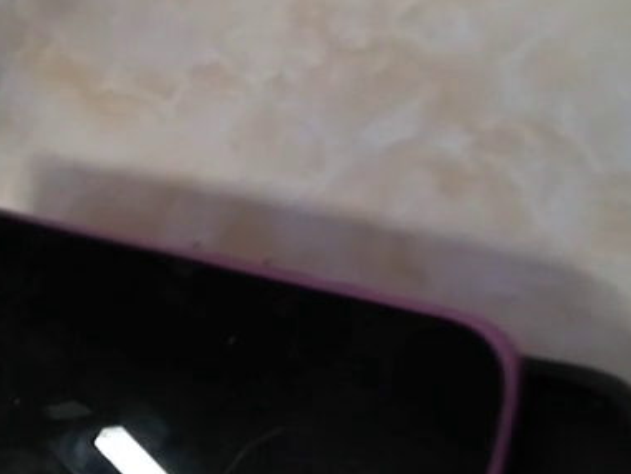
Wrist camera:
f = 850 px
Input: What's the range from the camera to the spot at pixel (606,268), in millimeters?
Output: It's about 146 mm away.
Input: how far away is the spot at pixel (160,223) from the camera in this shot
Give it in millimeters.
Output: It's about 198 mm away.
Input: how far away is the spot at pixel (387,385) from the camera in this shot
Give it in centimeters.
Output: Somewhere near 14.2 cm.
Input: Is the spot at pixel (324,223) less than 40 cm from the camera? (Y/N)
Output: Y
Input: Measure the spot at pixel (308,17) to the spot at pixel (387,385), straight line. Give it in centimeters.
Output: About 8.6 cm, straight-line.
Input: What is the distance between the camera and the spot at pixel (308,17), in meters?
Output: It's 0.185 m away.
